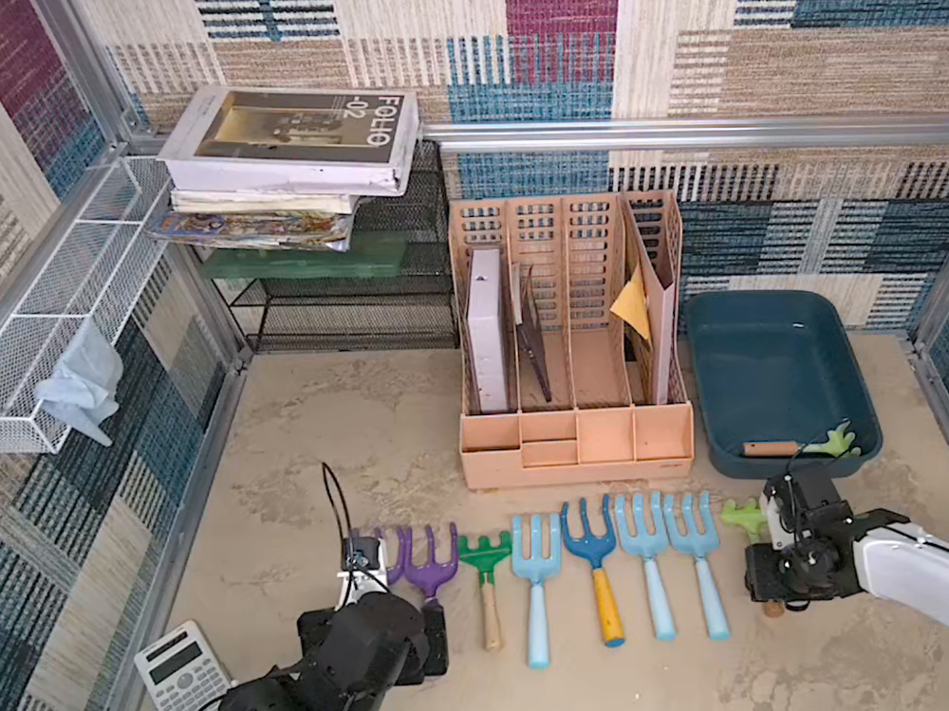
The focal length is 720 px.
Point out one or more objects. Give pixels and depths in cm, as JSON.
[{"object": "crumpled plastic bag", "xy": [80, 391], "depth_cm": 67.2}, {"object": "black mesh shelf rack", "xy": [393, 277], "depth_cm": 96.8}, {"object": "white grey book", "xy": [487, 308], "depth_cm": 98.4}, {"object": "stack of magazines", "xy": [255, 220], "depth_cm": 83.9}, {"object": "white folio book", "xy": [299, 141], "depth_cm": 84.9}, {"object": "pink plastic desk organizer", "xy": [555, 319], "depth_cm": 122.3}]
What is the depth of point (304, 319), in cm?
122.4
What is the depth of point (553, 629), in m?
0.913
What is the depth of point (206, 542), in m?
1.020
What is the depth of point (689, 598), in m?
0.937
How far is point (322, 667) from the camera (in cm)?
56.1
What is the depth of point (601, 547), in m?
0.987
